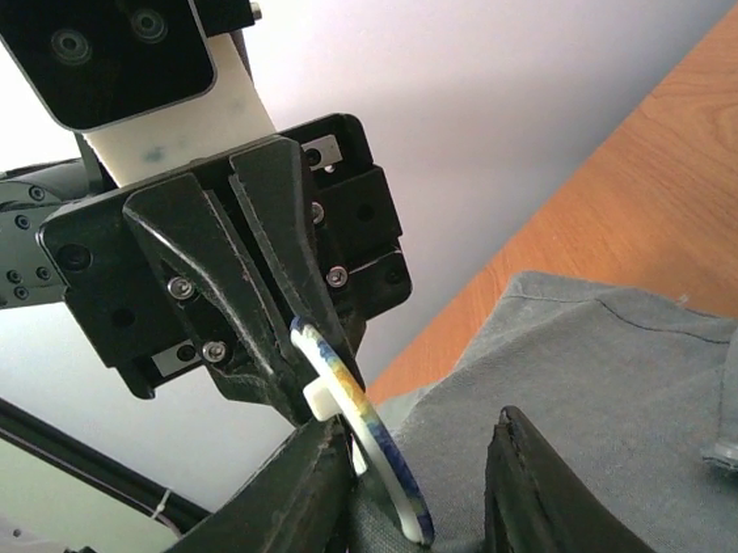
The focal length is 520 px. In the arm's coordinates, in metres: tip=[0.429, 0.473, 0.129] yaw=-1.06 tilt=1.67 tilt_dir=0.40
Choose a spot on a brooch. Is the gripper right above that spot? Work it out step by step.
Brooch: at (371, 440)
Where the gripper would land: (424, 423)
Gap right in the image ≈ 0.007 m, ignoring height (the point only appears left of the landing spot because of the viewpoint)
Gap up in the image ≈ -0.022 m
Image right, in the arm's axes = (cos(yaw), sin(yaw)) = (cos(-1.06), sin(-1.06)) = (0.489, -0.872)
Image up, in the arm's axes = (-sin(yaw), cos(yaw)) = (0.872, 0.489)
Move = gap right × image right + gap up × image up = 0.007 × (0.489, -0.872) + (-0.022) × (0.872, 0.489) = (-0.016, -0.017) m
Target = tip + move = (0.429, 0.473) + (-0.016, -0.017) = (0.413, 0.456) m
Length of the move = √((-0.016)² + (-0.017)²) = 0.023 m
Lined up (within 0.02 m)? 0.023 ≥ 0.02, so no
